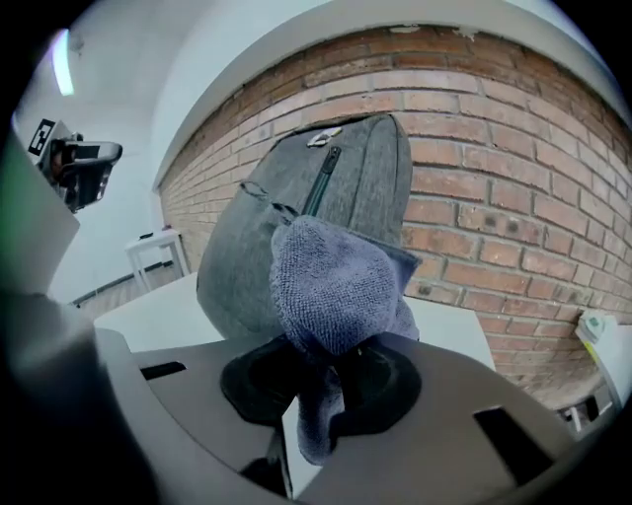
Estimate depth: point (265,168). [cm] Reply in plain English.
Point (265,168) sits about 22.1 centimeters away.
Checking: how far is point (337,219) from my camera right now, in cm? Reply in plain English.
Looks like 12.3 centimeters.
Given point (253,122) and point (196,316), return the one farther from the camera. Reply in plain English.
Point (253,122) is deeper.
